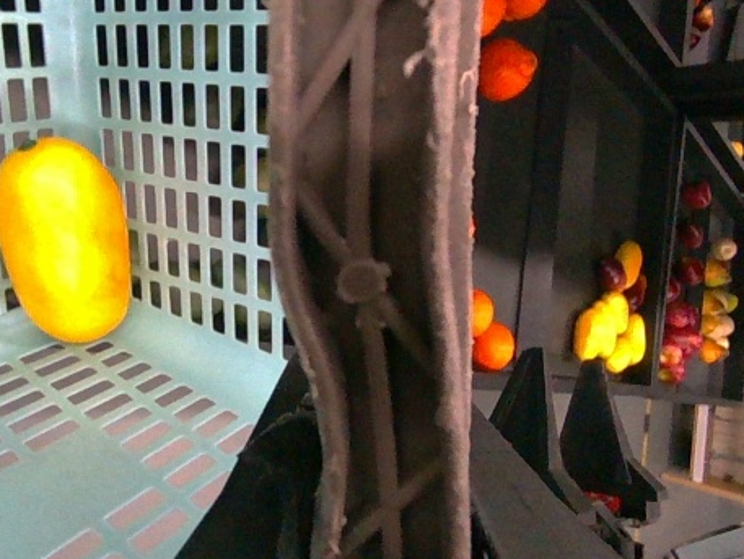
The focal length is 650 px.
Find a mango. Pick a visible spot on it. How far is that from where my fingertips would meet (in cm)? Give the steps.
Where the fingertips would meet: at (354, 357), depth ≈ 10.2 cm
Mango: at (62, 237), depth ≈ 30.2 cm
Forward = object depth - fingertip depth = 30.2 - 10.2 = 20.0 cm
Right of the fingertips ≈ -11.8 cm
Down from the fingertips ≈ -1.4 cm
Straight-line distance = √(forward² + right² + down²) = √(20.0² + (-11.8)² + (-1.4)²) = 23.3 cm
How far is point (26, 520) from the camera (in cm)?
23.6
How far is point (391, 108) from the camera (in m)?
0.07
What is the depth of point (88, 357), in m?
0.34
